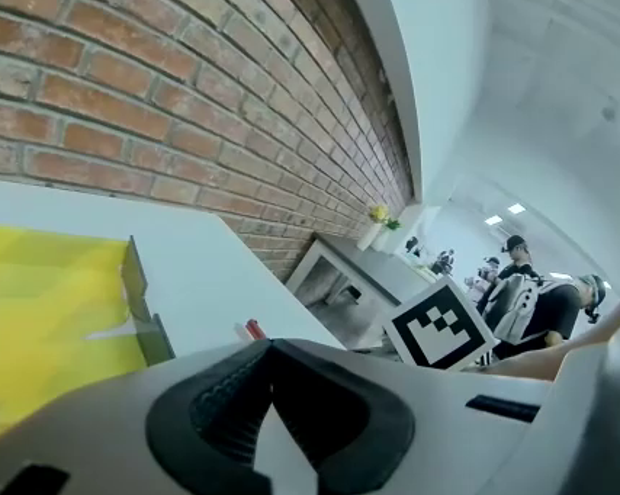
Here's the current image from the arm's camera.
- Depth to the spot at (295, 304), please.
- Depth: 406 mm.
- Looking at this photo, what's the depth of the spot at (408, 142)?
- 1153 mm from the camera.
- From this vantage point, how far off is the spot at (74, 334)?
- Looks like 117 mm.
